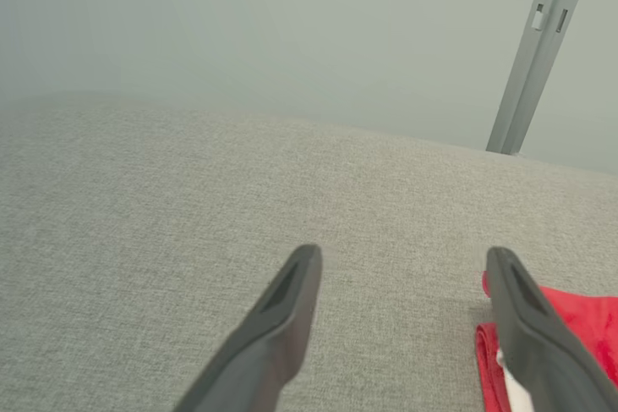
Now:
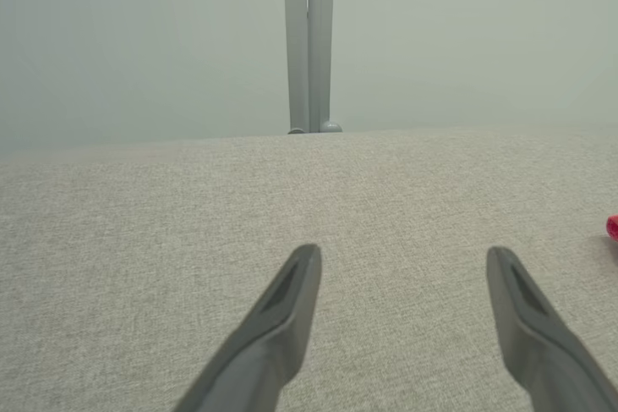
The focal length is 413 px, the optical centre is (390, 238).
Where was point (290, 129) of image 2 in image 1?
[485, 148]
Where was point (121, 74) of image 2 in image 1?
[374, 82]
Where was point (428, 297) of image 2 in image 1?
out of view
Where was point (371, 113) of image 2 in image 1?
[557, 155]
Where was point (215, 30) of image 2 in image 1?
[454, 62]
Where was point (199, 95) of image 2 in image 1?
[423, 110]
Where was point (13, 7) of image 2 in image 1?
[321, 19]
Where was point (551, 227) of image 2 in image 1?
out of view
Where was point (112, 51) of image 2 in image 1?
[374, 63]
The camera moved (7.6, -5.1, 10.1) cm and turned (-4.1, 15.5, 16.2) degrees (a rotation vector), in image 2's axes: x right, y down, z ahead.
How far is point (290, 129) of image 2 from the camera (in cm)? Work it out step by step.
Same point in image 1: (485, 148)
Lens distortion: small
Corrected for the turn = (485, 148) rotated by (4.1, -15.5, -16.2) degrees = (341, 111)
Disparity in x = 341 - 290 = 51 px
Pixels from centre = 341 - 390 = -49 px
Depth = (focal length · move right - pixels from centre · move ahead) / disparity = (413 · 7.6 - (-49) · 10.1) / 51 = (3138.8 - (-494.9)) / 51 = 3633.7 / 51 = 71.2 cm
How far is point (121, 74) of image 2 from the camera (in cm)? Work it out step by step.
Same point in image 1: (374, 82)
Lens distortion: too large to triangulate
Estimated depth ≈ 56.1 cm
